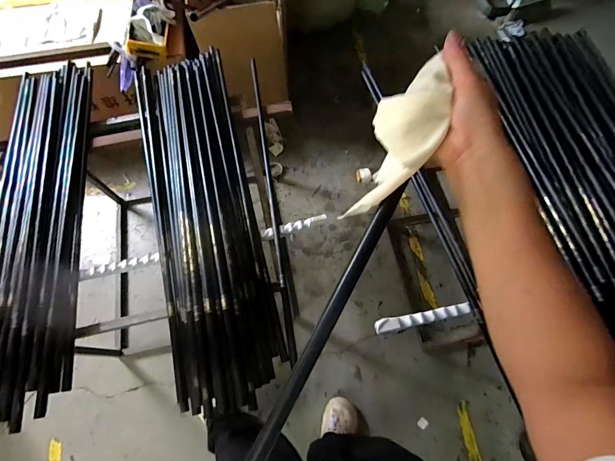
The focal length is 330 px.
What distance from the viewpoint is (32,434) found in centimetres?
111.5

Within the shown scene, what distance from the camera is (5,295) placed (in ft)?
2.669

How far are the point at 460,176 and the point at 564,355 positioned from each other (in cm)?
16.6

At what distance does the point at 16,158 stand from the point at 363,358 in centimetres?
125.3

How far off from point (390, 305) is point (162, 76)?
1.104 m

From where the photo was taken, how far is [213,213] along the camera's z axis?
0.839 meters

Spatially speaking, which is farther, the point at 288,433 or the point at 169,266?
the point at 288,433

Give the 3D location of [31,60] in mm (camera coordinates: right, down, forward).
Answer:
(-1039, -639, 1267)

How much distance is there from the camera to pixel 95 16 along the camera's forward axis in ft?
4.400

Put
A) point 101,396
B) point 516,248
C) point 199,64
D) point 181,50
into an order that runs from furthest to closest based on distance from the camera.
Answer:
1. point 181,50
2. point 101,396
3. point 199,64
4. point 516,248

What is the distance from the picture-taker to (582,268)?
707 mm

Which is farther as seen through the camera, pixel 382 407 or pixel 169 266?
pixel 382 407

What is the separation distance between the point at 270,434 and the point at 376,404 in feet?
3.318

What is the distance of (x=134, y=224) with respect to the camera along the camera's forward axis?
1433 mm

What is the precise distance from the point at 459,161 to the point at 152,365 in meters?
1.267

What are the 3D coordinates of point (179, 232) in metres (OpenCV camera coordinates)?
(-0.325, 0.004, 0.848)

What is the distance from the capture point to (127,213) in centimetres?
143.6

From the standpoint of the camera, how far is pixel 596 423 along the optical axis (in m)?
0.241

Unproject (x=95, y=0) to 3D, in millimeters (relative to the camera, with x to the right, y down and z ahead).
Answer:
(-862, -934, 1364)

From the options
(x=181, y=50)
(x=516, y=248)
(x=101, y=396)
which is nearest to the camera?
(x=516, y=248)

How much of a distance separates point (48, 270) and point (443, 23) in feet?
7.636

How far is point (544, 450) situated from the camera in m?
0.257

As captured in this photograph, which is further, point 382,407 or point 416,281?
point 416,281
